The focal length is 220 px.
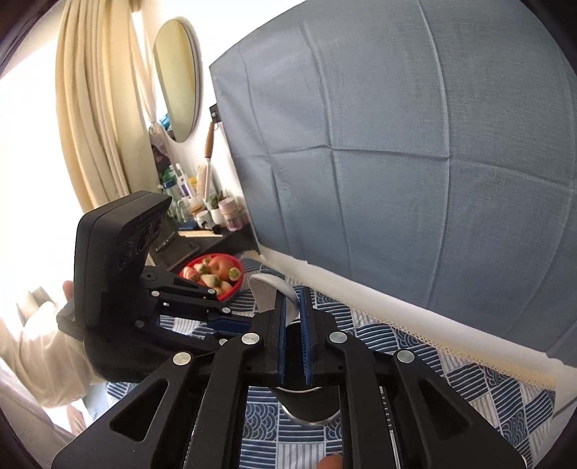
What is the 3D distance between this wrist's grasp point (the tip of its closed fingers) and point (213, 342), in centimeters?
6.4

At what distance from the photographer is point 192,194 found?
86.7 cm

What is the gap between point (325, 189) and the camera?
1.413ft

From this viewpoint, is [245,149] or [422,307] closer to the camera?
[422,307]

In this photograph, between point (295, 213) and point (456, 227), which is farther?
point (295, 213)

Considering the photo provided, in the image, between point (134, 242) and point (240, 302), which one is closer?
point (134, 242)

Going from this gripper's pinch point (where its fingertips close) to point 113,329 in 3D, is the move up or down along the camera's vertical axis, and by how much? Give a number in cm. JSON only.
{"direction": "down", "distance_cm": 2.1}

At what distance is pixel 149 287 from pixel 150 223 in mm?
64

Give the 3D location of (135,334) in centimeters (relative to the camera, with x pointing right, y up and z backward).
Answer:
(-10.0, -6.2, -11.1)

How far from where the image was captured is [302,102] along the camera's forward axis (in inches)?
14.17

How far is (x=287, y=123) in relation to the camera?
412mm

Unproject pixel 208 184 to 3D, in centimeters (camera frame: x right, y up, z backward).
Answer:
(-23.4, 16.3, -61.2)

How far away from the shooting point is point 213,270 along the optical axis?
20.77 inches

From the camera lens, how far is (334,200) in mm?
428

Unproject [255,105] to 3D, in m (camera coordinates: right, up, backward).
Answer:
(-0.075, 0.313, -0.448)

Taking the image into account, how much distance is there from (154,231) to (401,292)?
1.467 feet

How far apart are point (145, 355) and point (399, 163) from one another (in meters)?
0.370

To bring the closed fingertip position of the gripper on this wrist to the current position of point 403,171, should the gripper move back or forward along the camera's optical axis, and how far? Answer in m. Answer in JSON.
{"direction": "forward", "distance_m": 0.164}

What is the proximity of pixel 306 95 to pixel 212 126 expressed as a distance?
14.76 inches

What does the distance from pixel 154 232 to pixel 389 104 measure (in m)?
0.330

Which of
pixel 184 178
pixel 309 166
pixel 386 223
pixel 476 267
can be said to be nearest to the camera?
pixel 476 267

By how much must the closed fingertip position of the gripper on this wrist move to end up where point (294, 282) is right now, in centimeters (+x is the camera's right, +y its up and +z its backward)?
(1.5, -7.2, -43.6)

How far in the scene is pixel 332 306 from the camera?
468mm

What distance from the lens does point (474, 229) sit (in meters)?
0.241

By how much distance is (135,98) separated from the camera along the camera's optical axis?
79.3 cm

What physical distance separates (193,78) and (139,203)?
2.197 ft

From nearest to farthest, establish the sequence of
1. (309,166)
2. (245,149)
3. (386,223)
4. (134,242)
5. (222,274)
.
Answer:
(134,242), (386,223), (309,166), (222,274), (245,149)
